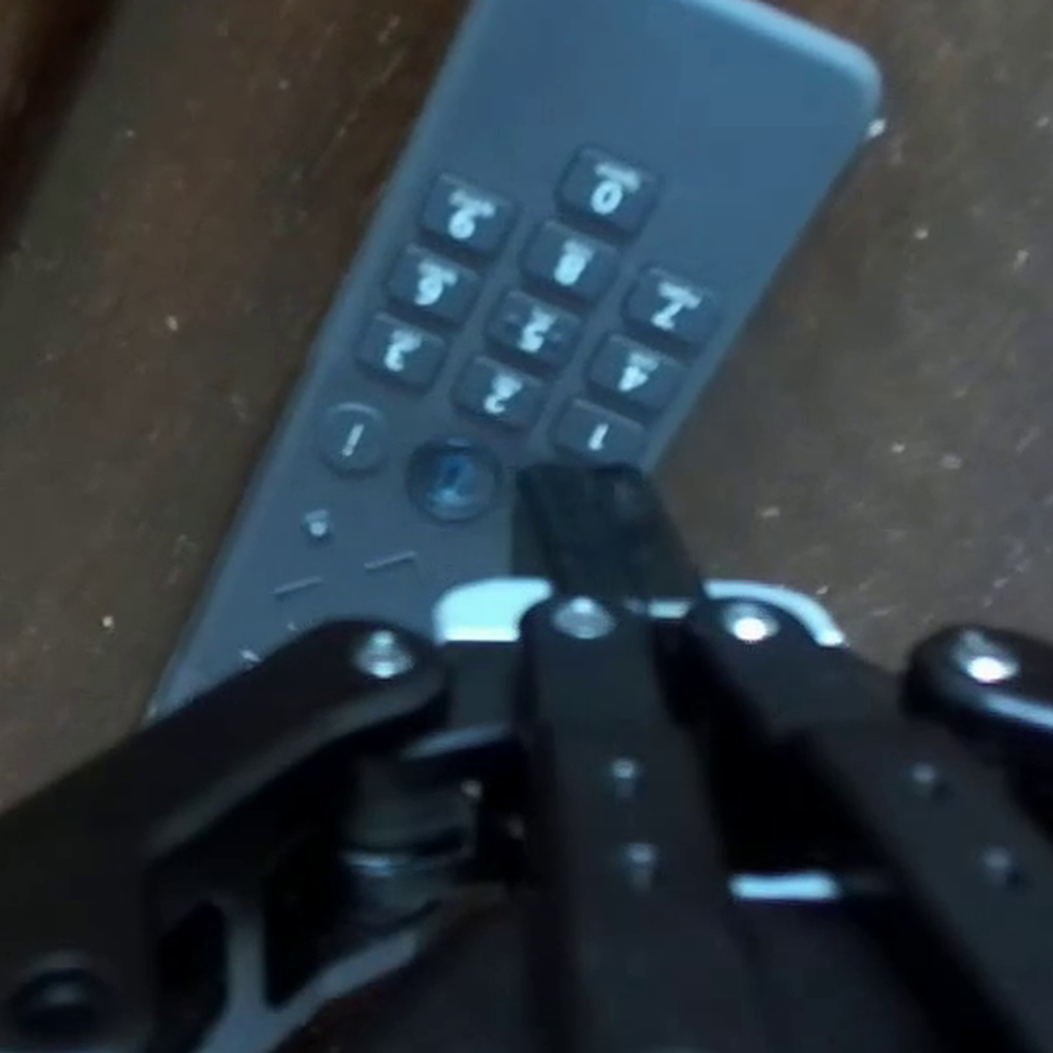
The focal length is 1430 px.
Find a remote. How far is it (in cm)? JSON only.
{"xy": [647, 115], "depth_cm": 15.8}
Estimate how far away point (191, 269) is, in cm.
19.9
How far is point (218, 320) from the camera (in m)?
0.202
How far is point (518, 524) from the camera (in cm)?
16.1
